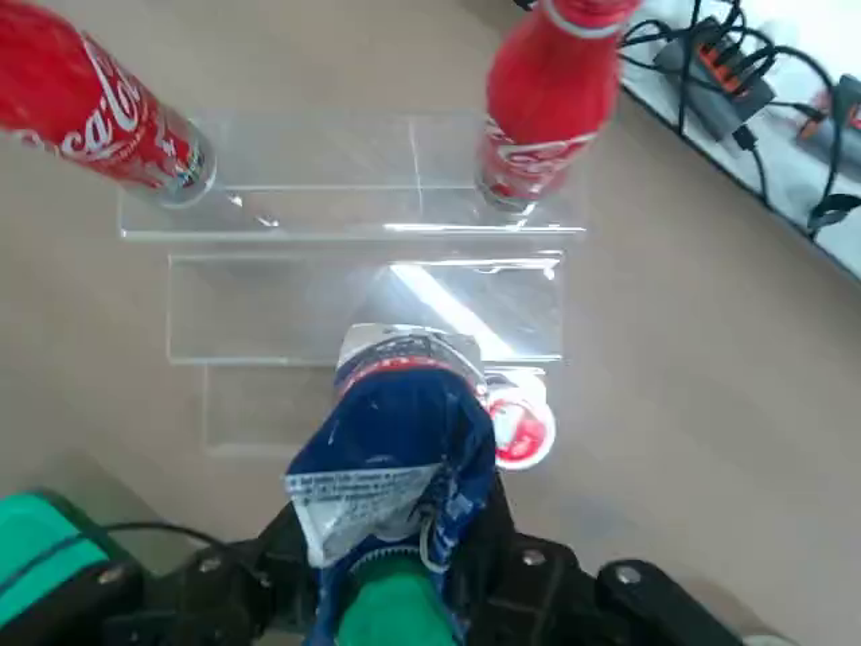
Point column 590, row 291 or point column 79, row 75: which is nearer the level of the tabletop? point column 590, row 291
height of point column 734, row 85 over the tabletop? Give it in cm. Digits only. 2.0
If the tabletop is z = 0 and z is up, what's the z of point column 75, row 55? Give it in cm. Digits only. 26.8
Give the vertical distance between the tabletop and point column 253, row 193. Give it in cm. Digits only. 15.0
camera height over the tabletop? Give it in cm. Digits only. 46.3
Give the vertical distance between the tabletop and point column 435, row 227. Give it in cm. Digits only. 14.6
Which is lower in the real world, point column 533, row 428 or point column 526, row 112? point column 533, row 428
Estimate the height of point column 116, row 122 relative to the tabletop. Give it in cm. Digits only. 24.4
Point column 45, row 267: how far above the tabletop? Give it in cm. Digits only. 0.0
